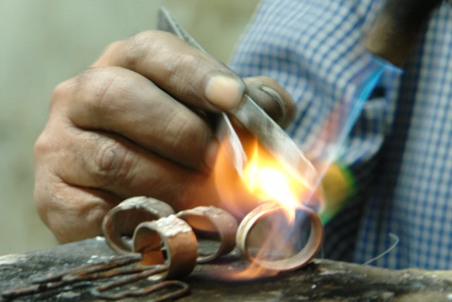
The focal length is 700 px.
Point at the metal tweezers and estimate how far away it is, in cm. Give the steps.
Location: (251, 124)
Opposite edges: (157, 21), (306, 186)
Span in pixels = sqrt((306 - 157)**2 + (186 - 21)**2) = 222 px
Real span ~ 7.3 cm
Distance = focal length * real span / span in pixels = 700 * 7.3 / 222 = 23.0 cm
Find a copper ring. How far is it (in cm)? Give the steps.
Location: (291, 260)
Opposite edges: (238, 229), (320, 246)
Span in pixels = sqrt((320 - 238)**2 + (246 - 229)**2) = 84 px
Real span ~ 2.6 cm
Distance = focal length * real span / span in pixels = 700 * 2.6 / 84 = 21.7 cm
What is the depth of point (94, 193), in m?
0.284
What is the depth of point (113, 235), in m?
0.236
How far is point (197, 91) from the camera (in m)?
0.256
